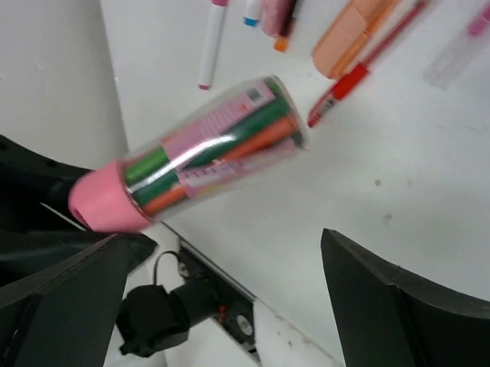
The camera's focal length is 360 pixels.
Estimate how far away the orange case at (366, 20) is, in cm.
22.2
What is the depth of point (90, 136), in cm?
68.5
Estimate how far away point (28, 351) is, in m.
0.078
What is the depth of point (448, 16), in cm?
19.1
